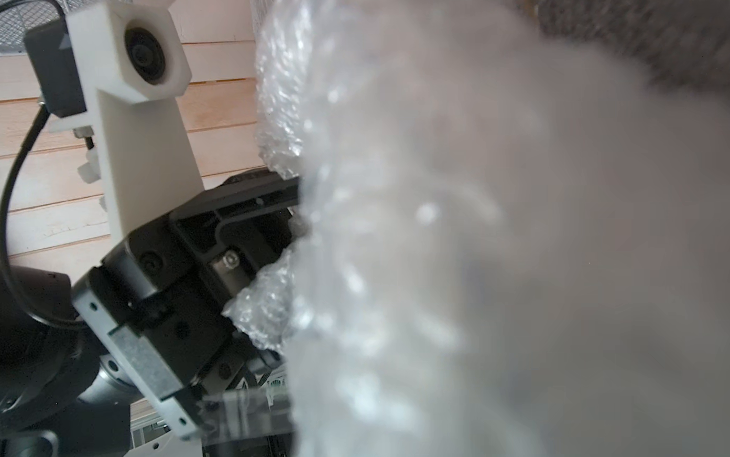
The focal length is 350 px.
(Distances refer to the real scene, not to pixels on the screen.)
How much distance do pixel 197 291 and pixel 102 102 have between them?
7.1cm

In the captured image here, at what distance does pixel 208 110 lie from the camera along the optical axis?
0.517 m

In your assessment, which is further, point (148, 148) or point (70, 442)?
point (70, 442)

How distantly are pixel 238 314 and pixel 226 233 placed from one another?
0.087 ft

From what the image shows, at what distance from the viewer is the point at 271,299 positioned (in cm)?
10.4

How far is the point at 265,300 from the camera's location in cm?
10.4

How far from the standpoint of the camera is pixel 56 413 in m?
0.163

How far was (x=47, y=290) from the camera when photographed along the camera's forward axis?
14.5 centimetres

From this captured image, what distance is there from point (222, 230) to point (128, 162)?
0.049 metres

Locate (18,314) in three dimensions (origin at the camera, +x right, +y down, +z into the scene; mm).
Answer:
(-139, 32, 135)

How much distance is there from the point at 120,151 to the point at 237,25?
1.448 ft

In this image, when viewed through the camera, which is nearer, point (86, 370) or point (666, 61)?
point (666, 61)

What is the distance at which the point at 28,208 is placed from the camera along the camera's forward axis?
0.479 meters

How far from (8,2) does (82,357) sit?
1.311 feet

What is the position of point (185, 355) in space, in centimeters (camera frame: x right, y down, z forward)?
(-5.5, 3.6, 10.6)

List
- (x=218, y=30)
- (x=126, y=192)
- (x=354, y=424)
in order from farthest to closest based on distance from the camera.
(x=218, y=30)
(x=126, y=192)
(x=354, y=424)

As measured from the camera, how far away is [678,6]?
0.063 meters

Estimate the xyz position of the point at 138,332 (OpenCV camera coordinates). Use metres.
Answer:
(-0.068, 0.029, 0.103)

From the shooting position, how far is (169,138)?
14.3 centimetres

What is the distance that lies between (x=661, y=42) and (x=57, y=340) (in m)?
0.212

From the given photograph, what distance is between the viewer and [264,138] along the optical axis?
104 mm

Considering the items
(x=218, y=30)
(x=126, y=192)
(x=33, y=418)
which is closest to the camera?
(x=126, y=192)

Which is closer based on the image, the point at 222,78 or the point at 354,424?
the point at 354,424
